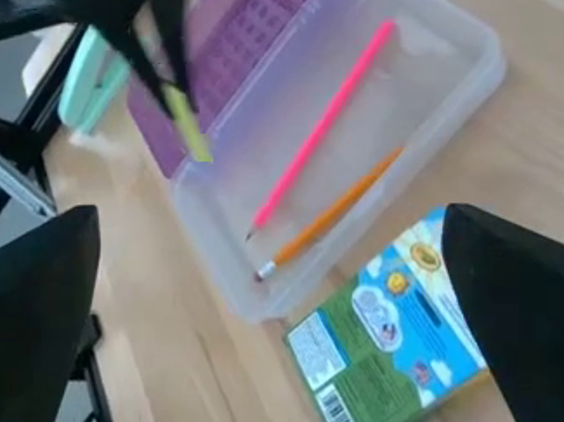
<question>teleop check: sideways distance from claw to the yellow eraser?
[A] 3cm to the left
[B] 3cm to the right</question>
<answer>[A]</answer>
<question>Which way is the orange pencil seen at column 285, row 250 from the gripper, left or right?
[A] left
[B] right</question>
<answer>[B]</answer>
<question>How far must the end effector move forward until its tips are level with the pink pencil seen at column 389, row 25?
[A] 57cm
[B] 26cm</question>
<answer>[B]</answer>
<question>Which way is the pink pencil seen at column 389, row 25, left or right of the gripper jaws?
[A] right
[B] left</question>
<answer>[A]</answer>
<question>Where along the depth axis is the yellow eraser, counting from the camera?
[A] 8cm
[B] 16cm
[C] 30cm</question>
<answer>[C]</answer>
